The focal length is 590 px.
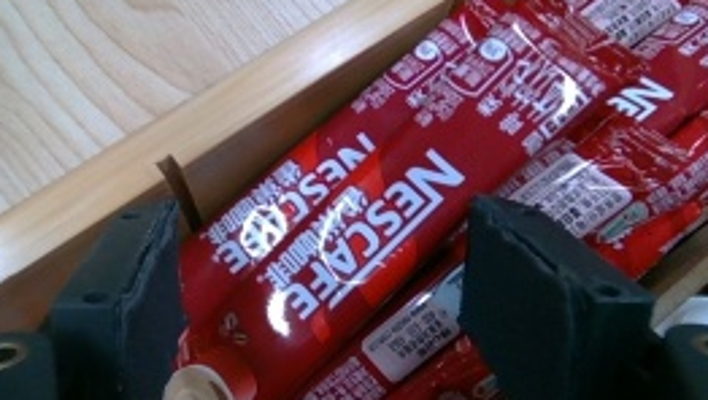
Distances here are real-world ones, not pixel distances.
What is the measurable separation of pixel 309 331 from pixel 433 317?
0.023 metres

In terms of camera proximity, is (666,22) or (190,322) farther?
(666,22)

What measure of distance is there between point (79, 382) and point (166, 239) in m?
0.023

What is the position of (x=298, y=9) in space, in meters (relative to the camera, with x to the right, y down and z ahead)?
(-0.020, -0.069, 0.210)

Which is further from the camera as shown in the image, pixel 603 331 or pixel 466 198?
pixel 466 198

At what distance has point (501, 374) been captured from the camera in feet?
0.269

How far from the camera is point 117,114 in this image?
188 millimetres

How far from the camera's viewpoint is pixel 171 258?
0.266ft

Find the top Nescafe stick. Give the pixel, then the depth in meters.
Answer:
(339,231), 0.108 meters

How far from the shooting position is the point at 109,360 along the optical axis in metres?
0.061

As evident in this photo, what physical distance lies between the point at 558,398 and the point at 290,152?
0.223 ft

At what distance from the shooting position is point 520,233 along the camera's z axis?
0.262 ft

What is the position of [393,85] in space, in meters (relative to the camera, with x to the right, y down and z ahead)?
(0.007, -0.022, 0.116)

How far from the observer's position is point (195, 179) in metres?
0.108

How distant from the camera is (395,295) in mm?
109

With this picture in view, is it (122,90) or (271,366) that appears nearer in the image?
(271,366)

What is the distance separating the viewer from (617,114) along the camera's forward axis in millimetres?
114

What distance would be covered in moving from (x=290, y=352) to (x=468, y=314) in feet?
0.105
